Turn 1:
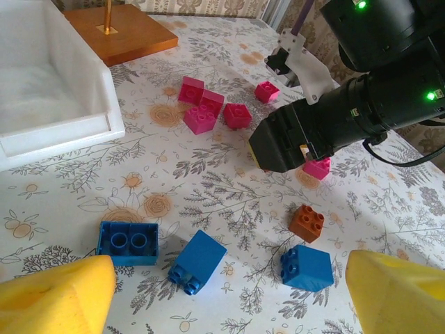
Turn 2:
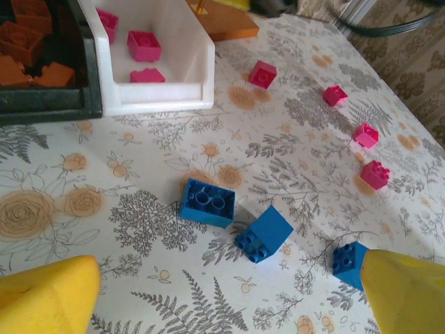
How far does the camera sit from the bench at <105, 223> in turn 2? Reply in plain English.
In camera coordinates, the bench at <105, 223> in turn 2 has a depth of 22.2 centimetres.
